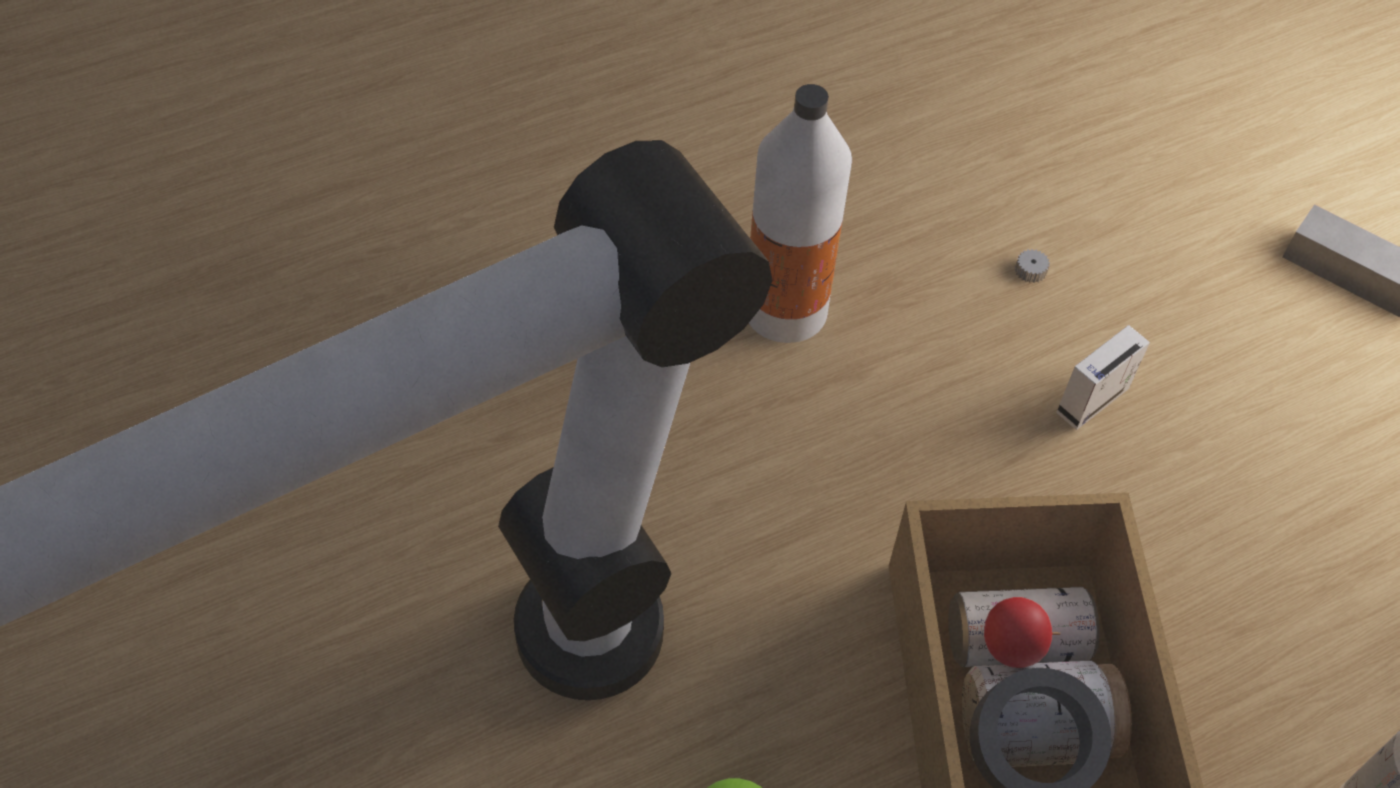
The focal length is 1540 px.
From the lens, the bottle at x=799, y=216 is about 1.4 m away.
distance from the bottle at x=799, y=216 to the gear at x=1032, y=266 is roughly 0.3 m
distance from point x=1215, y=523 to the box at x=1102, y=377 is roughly 0.2 m
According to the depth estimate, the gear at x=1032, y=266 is 1.6 m from the camera.
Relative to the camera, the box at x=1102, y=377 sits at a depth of 1.5 m.
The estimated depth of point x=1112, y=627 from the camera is 1.4 m.
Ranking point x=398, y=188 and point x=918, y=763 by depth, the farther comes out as point x=398, y=188.
